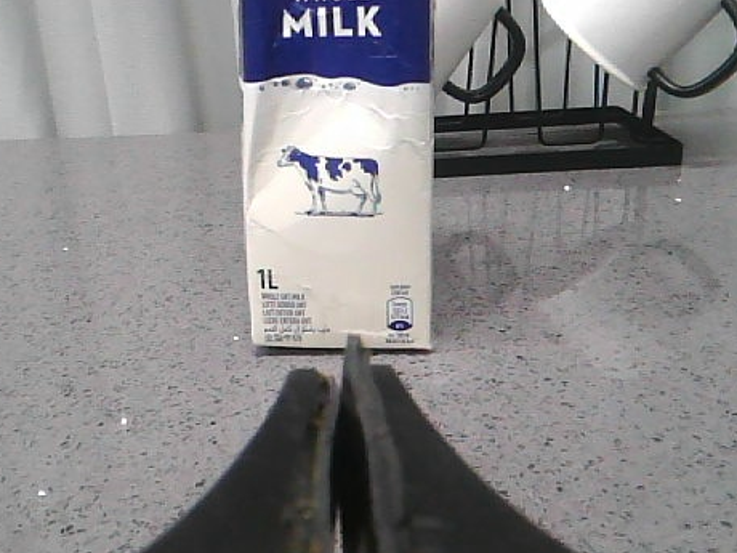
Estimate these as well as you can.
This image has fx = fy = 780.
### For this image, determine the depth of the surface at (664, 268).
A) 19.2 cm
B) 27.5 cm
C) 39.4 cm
C)

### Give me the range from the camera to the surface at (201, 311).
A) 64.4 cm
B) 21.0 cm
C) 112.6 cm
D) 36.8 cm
D)

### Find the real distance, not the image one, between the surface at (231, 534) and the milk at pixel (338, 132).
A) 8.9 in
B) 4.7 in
A)

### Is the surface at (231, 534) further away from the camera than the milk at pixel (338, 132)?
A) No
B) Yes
A)

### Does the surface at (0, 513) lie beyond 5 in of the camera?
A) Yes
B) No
A)

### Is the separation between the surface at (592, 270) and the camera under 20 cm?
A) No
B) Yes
A)

